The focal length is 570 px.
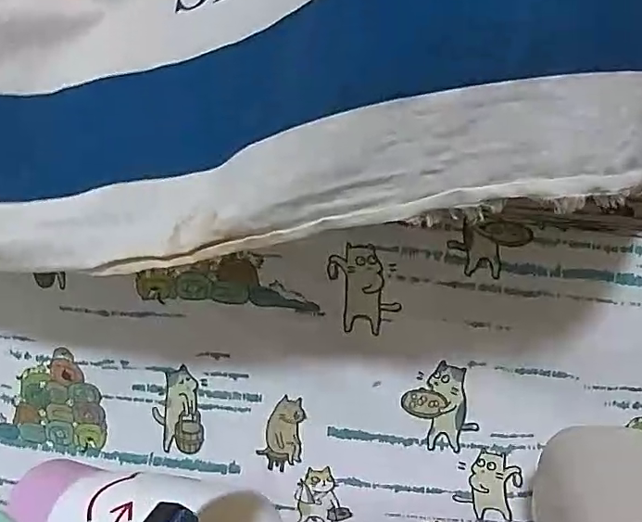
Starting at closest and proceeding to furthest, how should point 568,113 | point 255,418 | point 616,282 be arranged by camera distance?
point 568,113 < point 616,282 < point 255,418

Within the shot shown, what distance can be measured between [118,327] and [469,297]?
0.682ft

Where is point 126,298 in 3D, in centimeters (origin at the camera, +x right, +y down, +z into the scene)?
(-11.7, 1.9, 32.8)

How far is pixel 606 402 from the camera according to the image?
0.298 meters

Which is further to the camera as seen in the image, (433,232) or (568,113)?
(433,232)

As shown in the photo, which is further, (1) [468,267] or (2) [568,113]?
(1) [468,267]

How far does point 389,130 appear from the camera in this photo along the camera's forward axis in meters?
0.204

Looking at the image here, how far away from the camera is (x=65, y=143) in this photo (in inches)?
10.55

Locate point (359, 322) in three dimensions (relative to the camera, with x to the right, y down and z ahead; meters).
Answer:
(0.022, 0.034, 0.315)

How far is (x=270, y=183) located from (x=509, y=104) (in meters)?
0.095

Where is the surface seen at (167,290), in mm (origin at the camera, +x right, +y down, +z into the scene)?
(-91, 15, 326)

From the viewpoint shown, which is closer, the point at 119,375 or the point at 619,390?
the point at 619,390

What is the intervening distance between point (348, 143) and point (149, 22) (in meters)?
0.153

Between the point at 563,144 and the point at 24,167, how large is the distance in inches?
9.97

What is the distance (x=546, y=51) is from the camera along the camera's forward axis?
0.614ft

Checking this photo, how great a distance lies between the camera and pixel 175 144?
25.6 cm

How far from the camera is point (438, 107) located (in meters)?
0.199

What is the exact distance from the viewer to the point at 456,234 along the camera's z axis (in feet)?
0.988

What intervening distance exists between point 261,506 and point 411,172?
0.134 meters

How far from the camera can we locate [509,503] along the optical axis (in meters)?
0.280

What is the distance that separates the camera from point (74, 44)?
286 mm

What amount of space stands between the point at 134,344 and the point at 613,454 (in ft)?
0.883

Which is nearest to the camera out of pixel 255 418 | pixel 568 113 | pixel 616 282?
pixel 568 113
